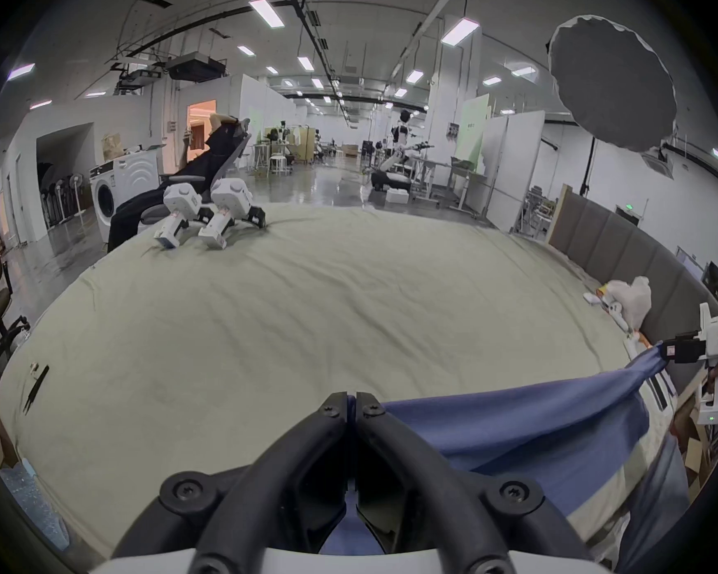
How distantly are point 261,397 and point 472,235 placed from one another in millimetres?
925

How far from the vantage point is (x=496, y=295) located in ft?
1.641

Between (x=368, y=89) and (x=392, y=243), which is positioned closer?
(x=392, y=243)

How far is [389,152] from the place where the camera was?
376.7 centimetres

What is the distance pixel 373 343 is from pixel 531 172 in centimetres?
298.6

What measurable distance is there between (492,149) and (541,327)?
379.3cm

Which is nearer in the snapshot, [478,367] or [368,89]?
[478,367]

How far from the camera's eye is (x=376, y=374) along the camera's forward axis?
286mm

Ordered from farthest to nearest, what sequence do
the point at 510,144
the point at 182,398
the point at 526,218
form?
the point at 526,218
the point at 510,144
the point at 182,398

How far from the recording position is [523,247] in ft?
2.880

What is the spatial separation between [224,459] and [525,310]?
0.616 meters

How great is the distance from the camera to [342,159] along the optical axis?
6024 millimetres

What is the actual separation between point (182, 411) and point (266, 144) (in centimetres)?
628.7

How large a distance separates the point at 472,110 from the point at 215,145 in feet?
13.517

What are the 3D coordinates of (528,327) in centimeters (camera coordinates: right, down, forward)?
(36.3, 8.3, 41.0)

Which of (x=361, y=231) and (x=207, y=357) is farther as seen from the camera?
(x=361, y=231)

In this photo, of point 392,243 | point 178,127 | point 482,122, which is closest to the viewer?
point 392,243

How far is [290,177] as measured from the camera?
174.97 inches

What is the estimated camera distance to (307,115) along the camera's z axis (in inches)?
227.26

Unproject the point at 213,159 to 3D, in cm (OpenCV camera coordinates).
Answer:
(-93.1, -83.7, 117.0)

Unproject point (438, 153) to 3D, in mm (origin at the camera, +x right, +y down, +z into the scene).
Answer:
(1933, -3236, 4868)

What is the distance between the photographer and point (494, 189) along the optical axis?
115.70 inches

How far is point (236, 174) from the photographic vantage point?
184.83 inches
